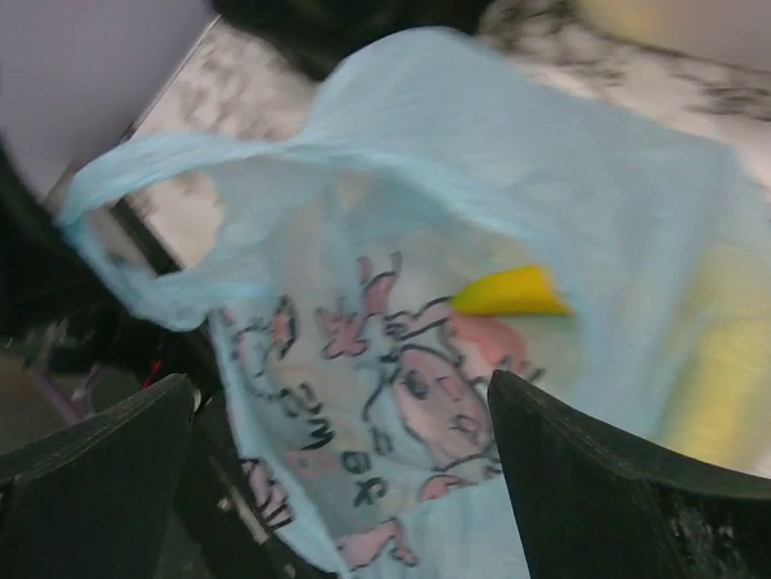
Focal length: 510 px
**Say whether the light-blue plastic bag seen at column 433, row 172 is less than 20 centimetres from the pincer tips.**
Yes.

